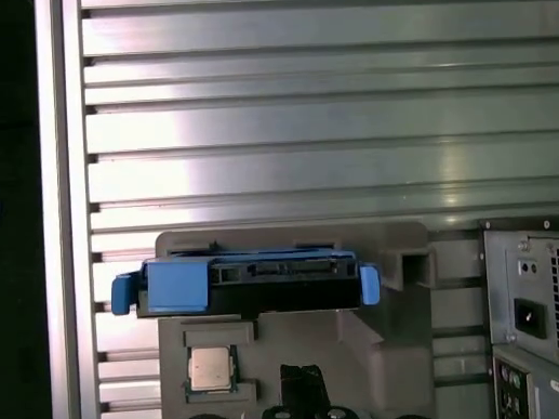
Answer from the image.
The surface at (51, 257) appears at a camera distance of 338 mm.
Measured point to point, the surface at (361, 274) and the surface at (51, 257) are 266 mm apart.
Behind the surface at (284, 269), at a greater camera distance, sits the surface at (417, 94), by 166 mm.
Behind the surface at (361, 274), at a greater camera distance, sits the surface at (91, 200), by 156 mm.
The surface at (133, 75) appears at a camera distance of 349 mm.
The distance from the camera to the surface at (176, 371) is 331 mm.
